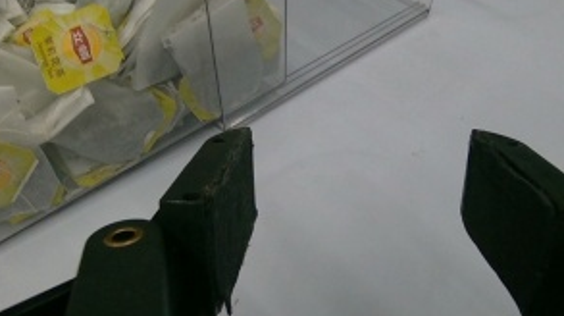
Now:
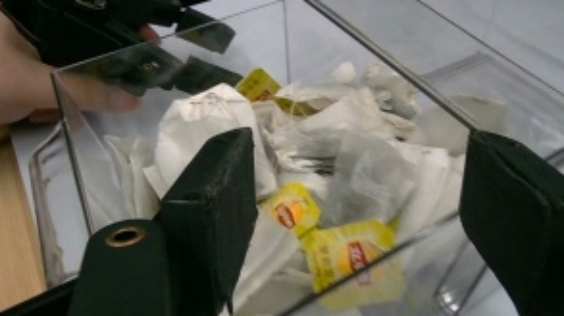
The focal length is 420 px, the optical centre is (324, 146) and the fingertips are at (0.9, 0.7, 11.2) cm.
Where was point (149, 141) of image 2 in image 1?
out of view
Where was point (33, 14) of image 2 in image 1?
out of view
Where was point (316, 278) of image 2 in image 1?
[44, 68]
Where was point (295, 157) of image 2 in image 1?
out of view
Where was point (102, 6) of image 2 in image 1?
out of view
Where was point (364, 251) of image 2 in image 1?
[85, 33]
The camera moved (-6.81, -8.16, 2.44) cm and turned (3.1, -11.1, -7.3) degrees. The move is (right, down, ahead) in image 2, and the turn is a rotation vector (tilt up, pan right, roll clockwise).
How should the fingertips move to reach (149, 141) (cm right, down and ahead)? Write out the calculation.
Same point in image 1: out of view, so can't triangulate
Depth by eye ≈ 21.1 cm
Right of the camera = (x - centre x) · depth / focal length = (149 - 324) · 21.1 / 420 = -8.8 cm
Down from the camera = (y - centre y) · depth / focal length = (141 - 146) · 21.1 / 420 = -0.3 cm
From the fingertips = (right, down, depth) - fingertips = (-8.8, -0.3, 21.1) - (0.9, 0.7, 11.2) = (-9.7, -1.0, 9.9) cm
Between the fingers? no
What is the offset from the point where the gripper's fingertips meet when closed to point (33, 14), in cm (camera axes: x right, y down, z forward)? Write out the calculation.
Same point in image 1: out of view, so can't triangulate
Depth by eye ≈ 23.0 cm
Right of the camera ≈ -16.1 cm
Down from the camera ≈ -7.3 cm
From the fingertips = (right, down, depth) - fingertips = (-16.1, -7.3, 23.0) - (0.9, 0.7, 11.2) = (-17.0, -8.0, 11.8) cm
Between the fingers? no
